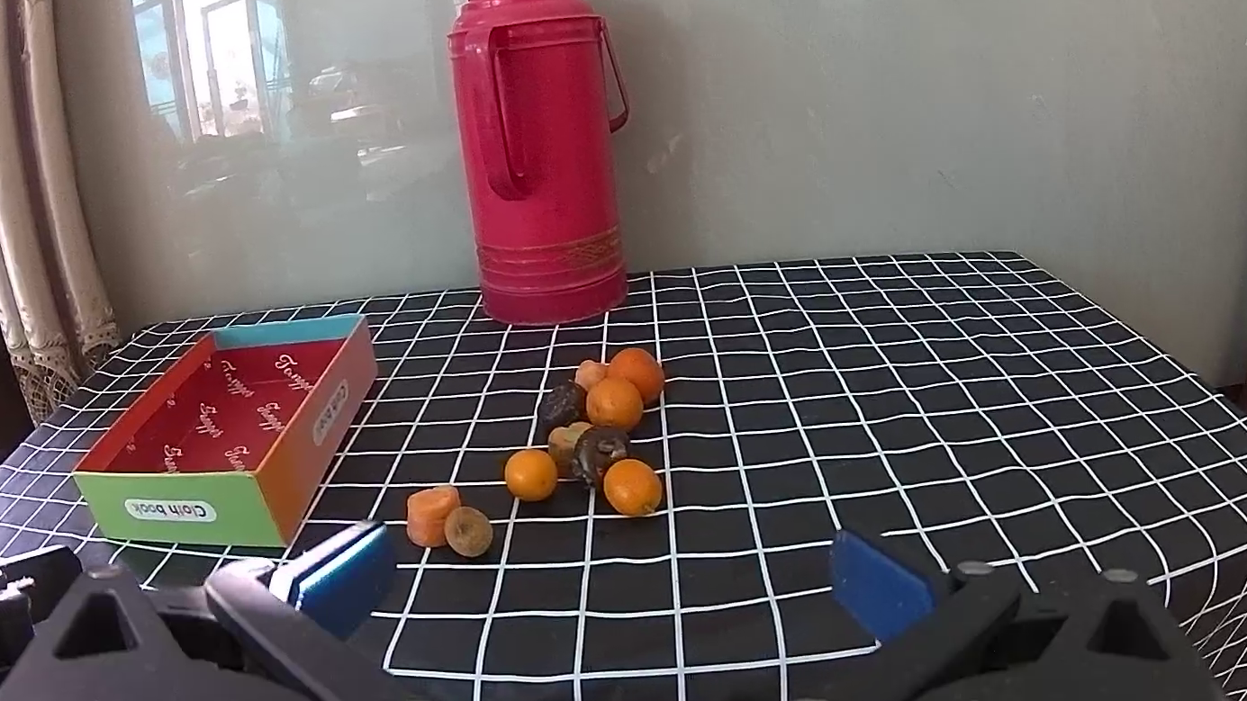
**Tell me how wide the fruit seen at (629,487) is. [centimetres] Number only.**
3.0

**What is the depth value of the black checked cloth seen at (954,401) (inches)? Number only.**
17.3

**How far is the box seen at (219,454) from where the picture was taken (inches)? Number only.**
17.7

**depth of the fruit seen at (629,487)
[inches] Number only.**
14.2

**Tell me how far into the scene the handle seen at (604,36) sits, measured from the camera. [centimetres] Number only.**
55.6

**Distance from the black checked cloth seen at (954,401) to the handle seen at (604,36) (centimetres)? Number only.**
42.9

